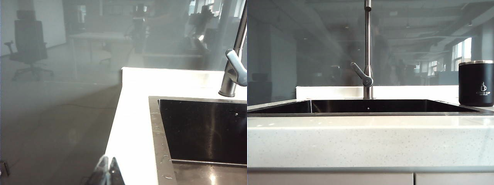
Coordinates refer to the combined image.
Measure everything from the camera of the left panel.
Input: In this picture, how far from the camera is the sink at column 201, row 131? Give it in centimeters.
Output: 51.1 cm
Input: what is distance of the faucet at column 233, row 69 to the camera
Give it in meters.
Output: 0.495 m
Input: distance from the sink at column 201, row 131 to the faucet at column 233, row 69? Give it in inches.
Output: 7.8 in
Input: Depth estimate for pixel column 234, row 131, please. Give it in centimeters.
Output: 50.3 cm
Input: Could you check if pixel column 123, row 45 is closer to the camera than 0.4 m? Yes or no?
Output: No
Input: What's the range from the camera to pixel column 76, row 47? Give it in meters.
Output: 0.599 m
